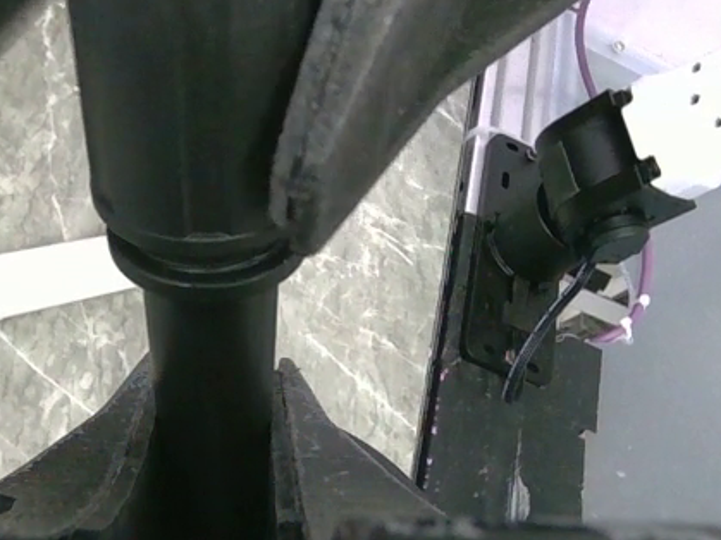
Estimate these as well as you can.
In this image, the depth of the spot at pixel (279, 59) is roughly 7 cm.
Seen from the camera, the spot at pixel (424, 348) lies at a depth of 51 cm.
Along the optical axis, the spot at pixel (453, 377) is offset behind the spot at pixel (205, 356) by 42 cm.
